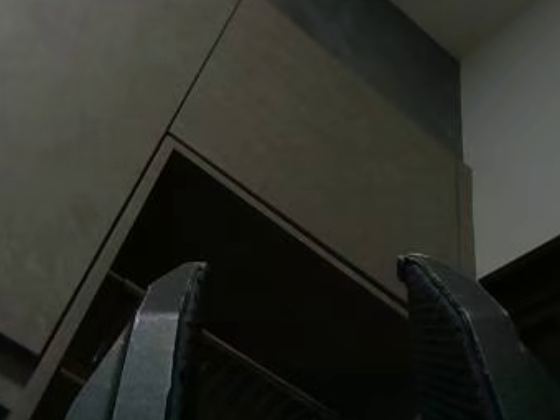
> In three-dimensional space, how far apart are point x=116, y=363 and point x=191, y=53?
98.7 centimeters.
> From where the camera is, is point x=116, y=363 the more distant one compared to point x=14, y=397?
No.
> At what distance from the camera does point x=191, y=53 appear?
102.8 centimeters.
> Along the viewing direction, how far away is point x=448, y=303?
9.5 centimeters.
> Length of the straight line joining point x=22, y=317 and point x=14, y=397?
7.9 centimeters.
